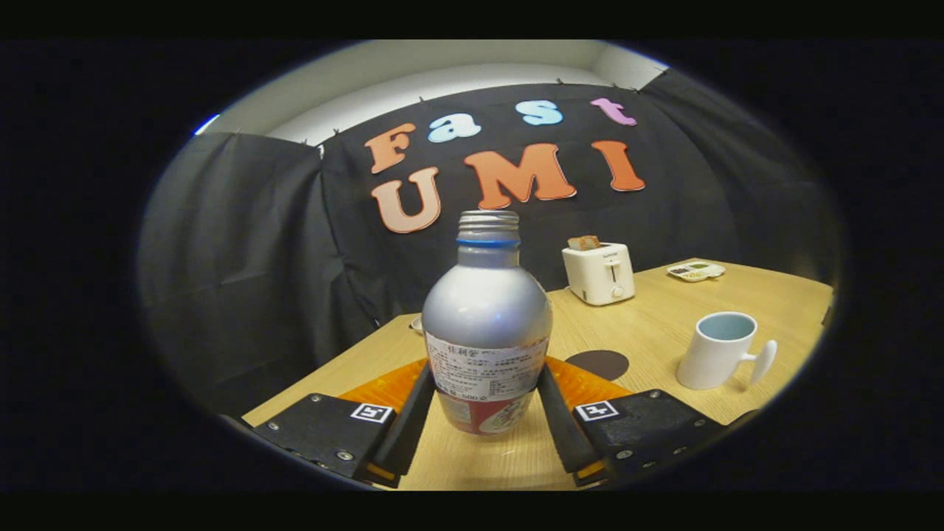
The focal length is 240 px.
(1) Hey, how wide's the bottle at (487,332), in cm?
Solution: 6.0
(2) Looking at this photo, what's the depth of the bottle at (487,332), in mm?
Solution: 95
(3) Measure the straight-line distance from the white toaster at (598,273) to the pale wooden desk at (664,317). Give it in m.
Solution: 0.203
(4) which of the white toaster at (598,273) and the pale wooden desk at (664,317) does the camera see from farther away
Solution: white toaster
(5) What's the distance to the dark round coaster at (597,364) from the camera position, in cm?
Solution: 31.4
